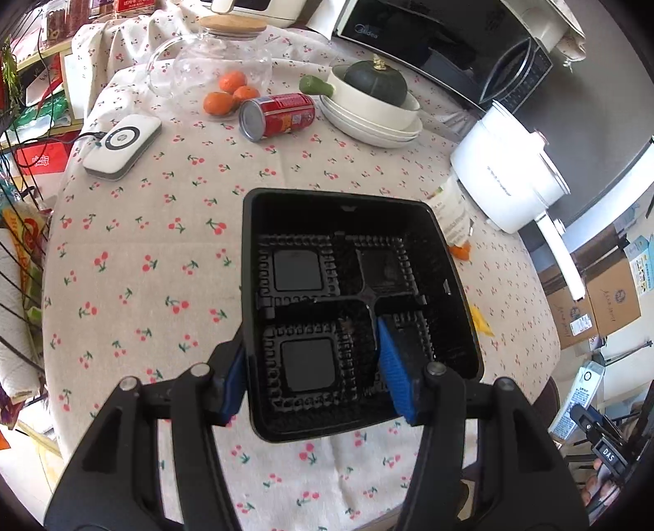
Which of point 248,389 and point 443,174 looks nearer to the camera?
point 248,389

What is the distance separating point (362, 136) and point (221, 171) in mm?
204

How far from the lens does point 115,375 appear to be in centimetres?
11.7

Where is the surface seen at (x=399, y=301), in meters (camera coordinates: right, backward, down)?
(0.039, -0.132, 0.020)

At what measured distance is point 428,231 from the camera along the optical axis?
15.0 centimetres

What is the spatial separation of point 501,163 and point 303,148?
327mm

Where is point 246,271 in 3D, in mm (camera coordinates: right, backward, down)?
(-32, -100, 3)

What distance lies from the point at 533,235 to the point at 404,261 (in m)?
0.644

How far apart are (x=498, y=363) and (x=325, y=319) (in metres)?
0.267

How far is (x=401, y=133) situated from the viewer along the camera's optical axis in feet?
1.022

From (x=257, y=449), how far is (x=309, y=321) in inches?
4.20

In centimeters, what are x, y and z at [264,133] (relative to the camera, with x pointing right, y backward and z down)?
(-6.7, -24.4, -14.4)

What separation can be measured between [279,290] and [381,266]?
6.5 cm

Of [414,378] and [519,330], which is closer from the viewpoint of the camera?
[414,378]

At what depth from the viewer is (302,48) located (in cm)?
30.9

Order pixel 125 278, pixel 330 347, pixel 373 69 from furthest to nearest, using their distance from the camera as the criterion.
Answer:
pixel 373 69 → pixel 125 278 → pixel 330 347

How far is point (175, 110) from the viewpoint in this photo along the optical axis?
0.237 metres

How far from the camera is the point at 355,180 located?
0.298 m

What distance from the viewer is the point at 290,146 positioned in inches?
11.12

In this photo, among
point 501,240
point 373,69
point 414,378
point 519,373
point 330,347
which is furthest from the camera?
point 501,240

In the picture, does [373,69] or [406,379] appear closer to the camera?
[406,379]

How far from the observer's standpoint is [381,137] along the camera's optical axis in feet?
1.046

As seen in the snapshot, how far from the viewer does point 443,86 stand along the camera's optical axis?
0.396 metres
